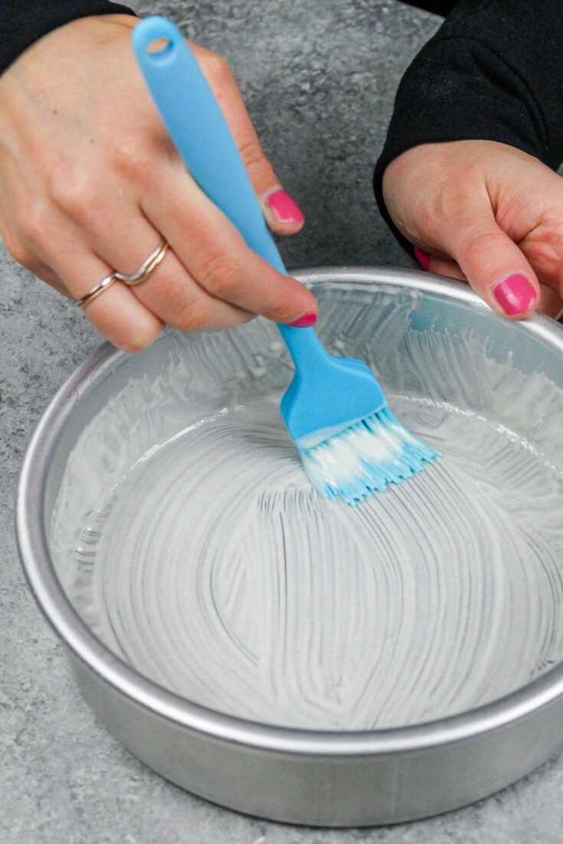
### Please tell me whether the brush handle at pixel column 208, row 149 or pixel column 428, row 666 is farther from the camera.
pixel column 428, row 666

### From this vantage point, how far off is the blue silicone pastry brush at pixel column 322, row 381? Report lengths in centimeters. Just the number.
51.0

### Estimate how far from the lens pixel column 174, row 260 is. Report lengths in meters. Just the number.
0.426

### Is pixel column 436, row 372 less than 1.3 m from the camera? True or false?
True.

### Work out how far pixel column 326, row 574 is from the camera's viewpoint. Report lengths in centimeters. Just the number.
49.5

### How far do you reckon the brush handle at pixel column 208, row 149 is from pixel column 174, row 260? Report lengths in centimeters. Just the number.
4.2

